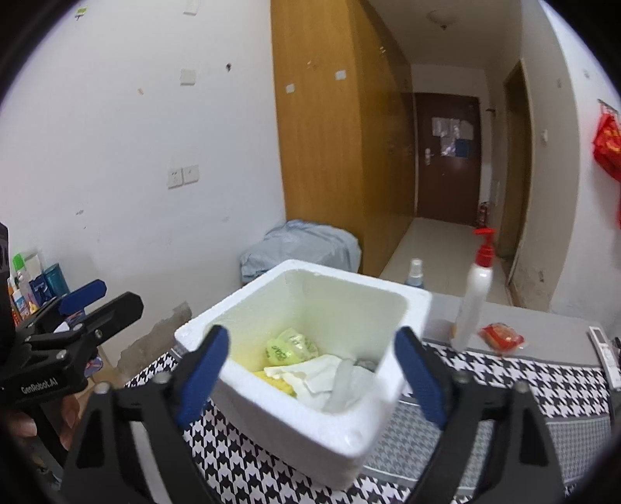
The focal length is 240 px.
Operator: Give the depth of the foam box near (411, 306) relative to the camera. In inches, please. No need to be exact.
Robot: 8in
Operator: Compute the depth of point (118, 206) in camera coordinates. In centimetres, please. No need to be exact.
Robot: 73cm
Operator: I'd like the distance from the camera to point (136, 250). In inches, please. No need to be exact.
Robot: 33in
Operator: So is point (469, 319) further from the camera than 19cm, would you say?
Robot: Yes
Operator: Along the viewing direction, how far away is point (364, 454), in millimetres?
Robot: 97mm
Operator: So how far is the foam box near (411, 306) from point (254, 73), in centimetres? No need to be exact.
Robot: 162cm
